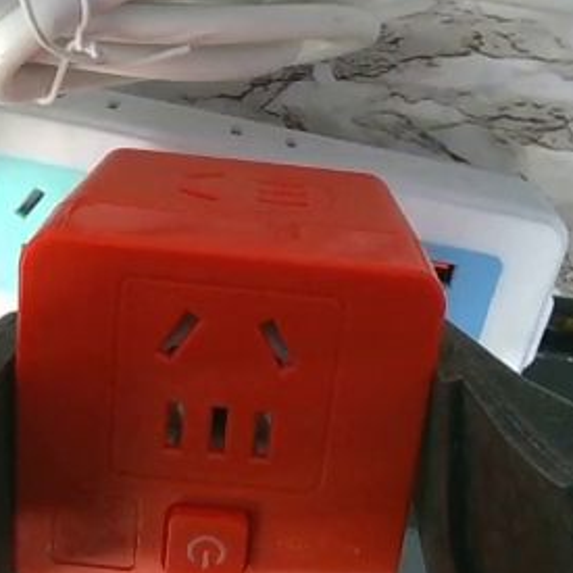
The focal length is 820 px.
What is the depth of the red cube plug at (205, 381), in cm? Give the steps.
Actual span ~ 5.6 cm
Edge pixels: (18, 364), (427, 403)
Apparent span = sqrt((427 - 18)**2 + (403 - 364)**2) = 411 px
Distance = focal length * actual span / apparent span = 820 * 5.6 / 411 = 11.2 cm
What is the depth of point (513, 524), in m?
0.084
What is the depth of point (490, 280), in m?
0.183
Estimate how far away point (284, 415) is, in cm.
11.3
